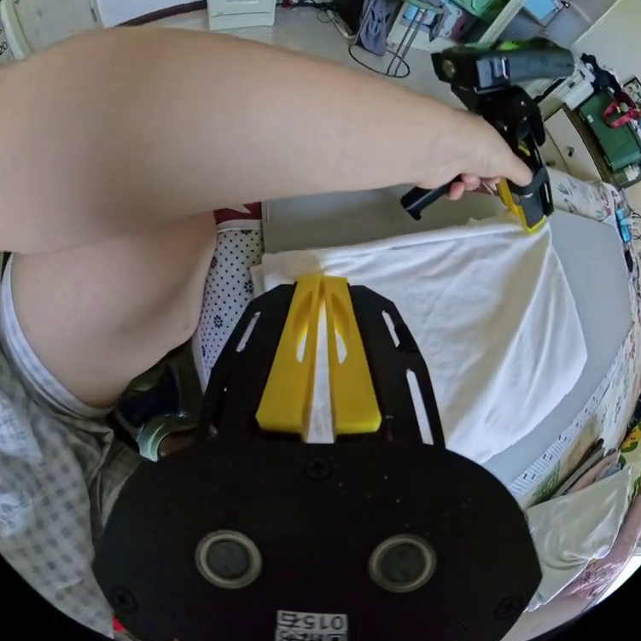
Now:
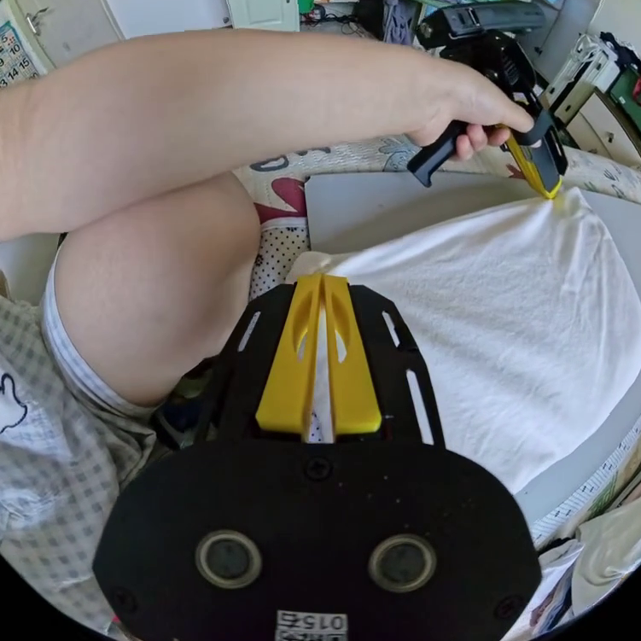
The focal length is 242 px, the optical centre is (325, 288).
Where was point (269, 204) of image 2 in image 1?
[224, 206]
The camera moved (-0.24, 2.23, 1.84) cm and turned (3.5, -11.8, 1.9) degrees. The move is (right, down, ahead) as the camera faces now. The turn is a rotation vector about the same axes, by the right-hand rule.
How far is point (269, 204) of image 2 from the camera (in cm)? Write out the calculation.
Same point in image 1: (224, 206)
Lens distortion: too large to triangulate
Depth ≈ 29.0 cm
